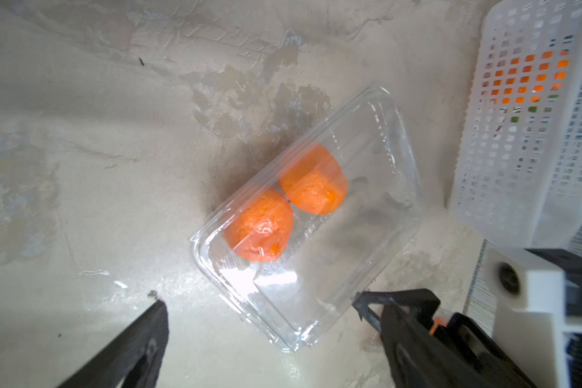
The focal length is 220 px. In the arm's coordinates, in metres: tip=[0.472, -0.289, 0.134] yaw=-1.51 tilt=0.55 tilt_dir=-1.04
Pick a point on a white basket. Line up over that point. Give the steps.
White basket: pixel (521, 163)
Where the gripper would land: (213, 220)
Offset right in the image ~ 0.349 m
Offset up in the image ~ 0.030 m
Image right, in the arm's axes = (cos(yaw), sin(yaw)) = (cos(-1.51), sin(-1.51)) = (0.061, -0.998)
Image up, in the arm's axes = (-sin(yaw), cos(yaw)) = (0.998, 0.061)
Move = offset right * image right + offset up * image up = 0.349 * (0.061, -0.998) + 0.030 * (0.998, 0.061) = (0.051, -0.346) m
New position = tip + move = (0.472, -0.289) + (0.051, -0.346) = (0.523, -0.635) m
Distance to move = sqrt(0.051**2 + (-0.346)**2) = 0.350 m
Already lined up (within 0.02 m)? 0.350 >= 0.02, so no
